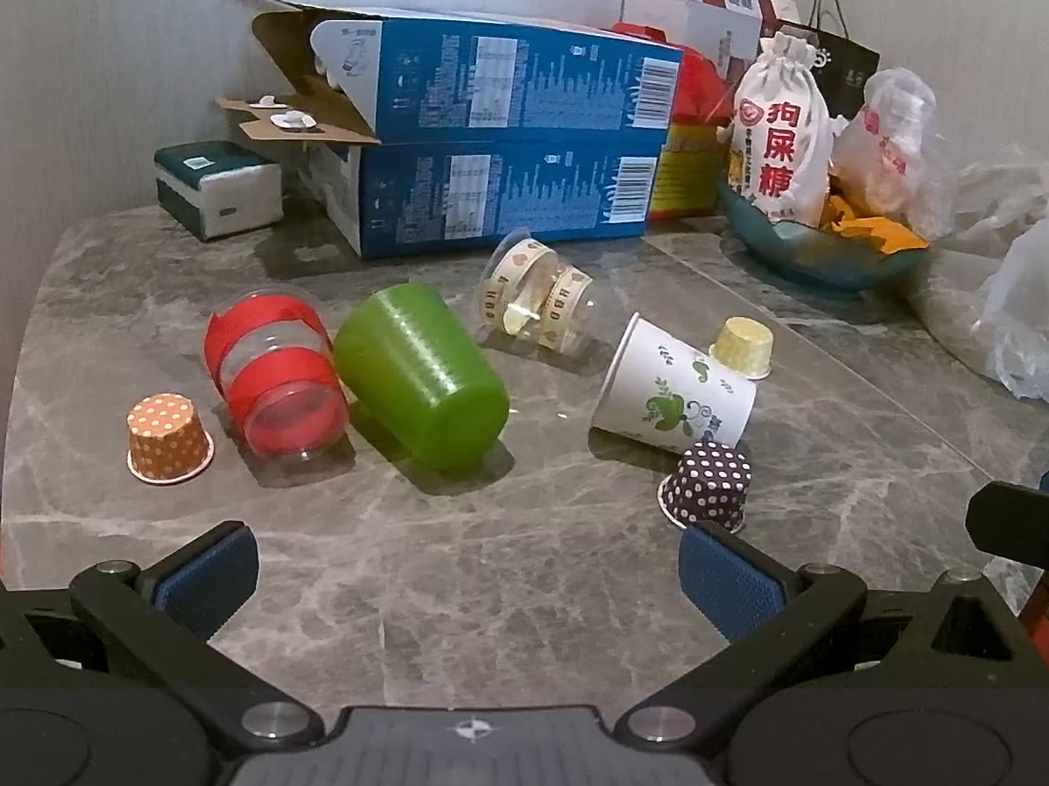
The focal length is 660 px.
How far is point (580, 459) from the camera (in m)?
0.36
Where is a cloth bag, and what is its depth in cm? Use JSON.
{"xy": [780, 150], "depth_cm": 54.0}
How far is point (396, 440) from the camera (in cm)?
35.7
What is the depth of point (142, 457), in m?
0.31
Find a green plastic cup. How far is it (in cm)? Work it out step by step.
Location: (405, 354)
Edges: (364, 302), (481, 457)
Size in pixels = √((481 − 364)² + (457 − 302)²) = 194 px
Physical size ≈ 10.1 cm
Distance from the camera = focal length × physical size ÷ size in pixels = 660 × 10.1 ÷ 194 = 34.4 cm
